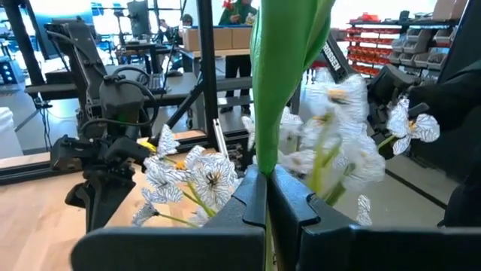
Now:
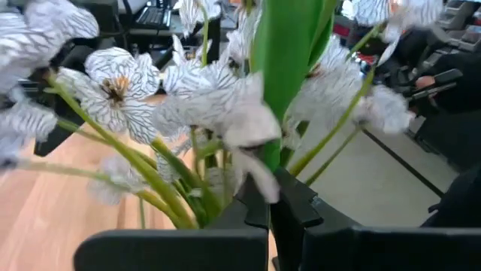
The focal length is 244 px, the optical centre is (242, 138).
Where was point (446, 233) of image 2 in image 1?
on the gripper
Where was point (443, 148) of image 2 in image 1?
[438, 162]
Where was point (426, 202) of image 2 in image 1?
[435, 218]
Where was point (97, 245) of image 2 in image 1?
on the gripper
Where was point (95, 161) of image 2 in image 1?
hidden
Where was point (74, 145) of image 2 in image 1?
hidden
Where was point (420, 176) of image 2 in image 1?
[423, 193]
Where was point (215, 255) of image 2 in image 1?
on the gripper
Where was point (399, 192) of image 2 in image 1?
[406, 212]
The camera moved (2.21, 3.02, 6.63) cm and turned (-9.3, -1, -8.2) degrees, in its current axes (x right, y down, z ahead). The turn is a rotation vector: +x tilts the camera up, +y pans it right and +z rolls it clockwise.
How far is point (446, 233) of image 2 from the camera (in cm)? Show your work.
Match in image 1: it moves with the camera, so can't triangulate
Depth ≈ 3.4 cm
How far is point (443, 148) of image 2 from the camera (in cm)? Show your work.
Match in image 1: (438, 162)
Lens distortion: small
Corrected for the turn = (438, 162) rotated by (9.3, 1, 8.2) degrees = (440, 151)
Disparity in x = 440 − 443 = -3 px, too small to triangulate
Depth ≈ 231.5 cm
